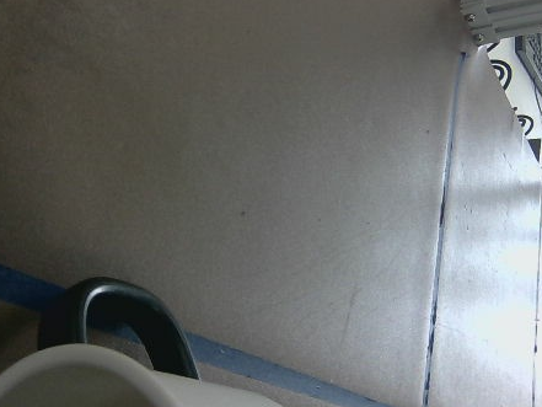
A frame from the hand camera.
What's the depth to point 70,100 in centimeters? Roughly is fine. Answer in JSON.
Answer: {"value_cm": 20}
Need the closer of point 407,360 and point 518,158 to the camera. Answer in JSON.
Answer: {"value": "point 407,360"}
how far is point 454,108 from point 37,381 in real life
I need it in centimeters. Roughly is fine. Answer in JSON.
Answer: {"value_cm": 47}
